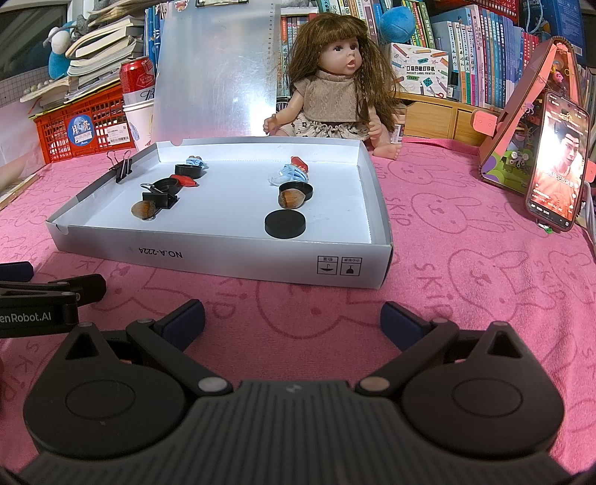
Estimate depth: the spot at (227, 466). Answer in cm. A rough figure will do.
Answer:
3 centimeters.
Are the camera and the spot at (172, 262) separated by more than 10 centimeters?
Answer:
Yes.
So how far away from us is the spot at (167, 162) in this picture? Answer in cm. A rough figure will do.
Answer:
37 centimeters.
